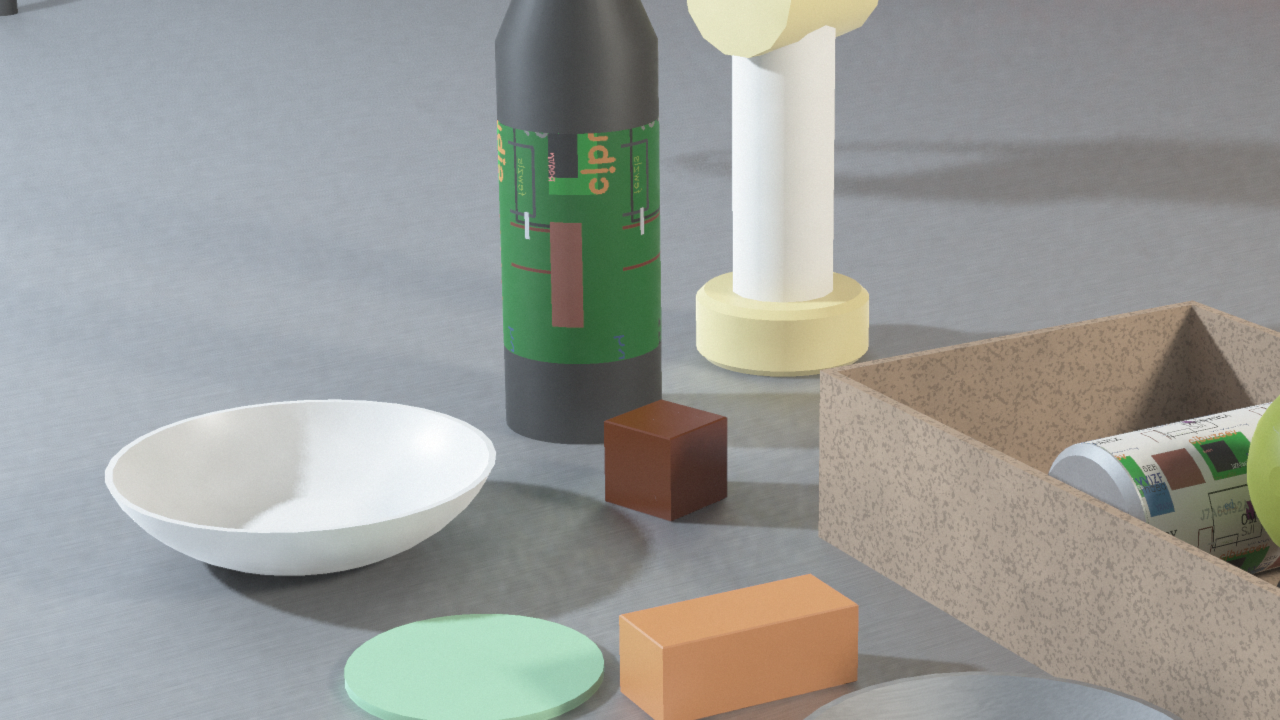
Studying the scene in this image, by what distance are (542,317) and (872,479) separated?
0.215m

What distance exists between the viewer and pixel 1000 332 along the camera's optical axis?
139.5 centimetres

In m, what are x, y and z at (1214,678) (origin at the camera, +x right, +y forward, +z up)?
(0.197, 0.895, -0.109)

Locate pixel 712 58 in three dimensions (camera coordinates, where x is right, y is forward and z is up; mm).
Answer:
(59, 2121, 245)

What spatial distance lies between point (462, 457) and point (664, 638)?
0.227 metres

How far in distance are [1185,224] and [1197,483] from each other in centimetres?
61.7

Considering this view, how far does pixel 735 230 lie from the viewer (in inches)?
52.67

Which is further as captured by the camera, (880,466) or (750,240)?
(750,240)

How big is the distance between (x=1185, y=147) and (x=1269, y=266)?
303mm

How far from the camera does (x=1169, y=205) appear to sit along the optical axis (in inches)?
64.87

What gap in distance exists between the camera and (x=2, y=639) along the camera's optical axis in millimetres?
1024

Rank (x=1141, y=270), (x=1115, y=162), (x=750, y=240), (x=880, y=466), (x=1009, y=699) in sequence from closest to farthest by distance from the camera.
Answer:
(x=1009, y=699), (x=880, y=466), (x=750, y=240), (x=1141, y=270), (x=1115, y=162)

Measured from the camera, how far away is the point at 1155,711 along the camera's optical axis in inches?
35.36

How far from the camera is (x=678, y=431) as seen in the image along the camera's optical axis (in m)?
1.132

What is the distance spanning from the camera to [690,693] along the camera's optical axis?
942 millimetres

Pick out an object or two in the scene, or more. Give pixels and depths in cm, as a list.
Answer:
- bowl [301,483]: 116.5 cm

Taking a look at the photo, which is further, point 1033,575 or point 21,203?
point 21,203

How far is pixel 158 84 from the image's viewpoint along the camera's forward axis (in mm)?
2050
